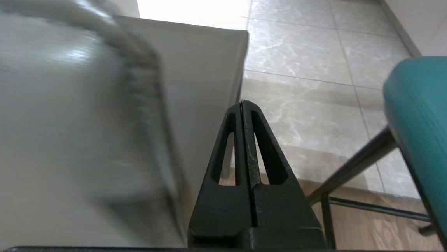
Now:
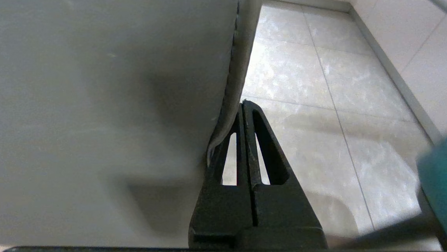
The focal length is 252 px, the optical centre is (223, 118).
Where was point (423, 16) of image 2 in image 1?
out of view
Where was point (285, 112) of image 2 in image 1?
[305, 87]
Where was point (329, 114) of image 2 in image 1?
[347, 89]
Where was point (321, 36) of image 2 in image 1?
[344, 20]
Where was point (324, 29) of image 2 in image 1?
[348, 13]
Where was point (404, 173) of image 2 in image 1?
hidden
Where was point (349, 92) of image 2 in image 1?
[368, 70]
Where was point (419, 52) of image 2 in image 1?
[440, 30]
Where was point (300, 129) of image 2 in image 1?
[318, 101]
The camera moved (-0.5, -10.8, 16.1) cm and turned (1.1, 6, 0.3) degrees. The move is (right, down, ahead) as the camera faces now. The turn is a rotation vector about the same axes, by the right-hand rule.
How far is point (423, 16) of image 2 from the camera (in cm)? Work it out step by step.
Same point in image 1: out of view, so can't triangulate
Depth ≈ 125.0 cm
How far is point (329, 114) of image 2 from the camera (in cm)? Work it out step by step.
Same point in image 1: (347, 89)
Lens distortion: small
Without the rotation = (347, 89) rotated by (-1.1, -6, -0.3) degrees = (315, 95)
Parallax in y = 95 − 114 = -19 px
Pixels from centre = 95 − 118 = -23 px
Depth = (focal length × move down − pixels from centre × move ahead) / parallax = (252 × (-10.8) − (-23) × 16.1) / (-19) = (-2721.6 − (-370.3)) / (-19) = -2351.3 / (-19) = 123.8 cm
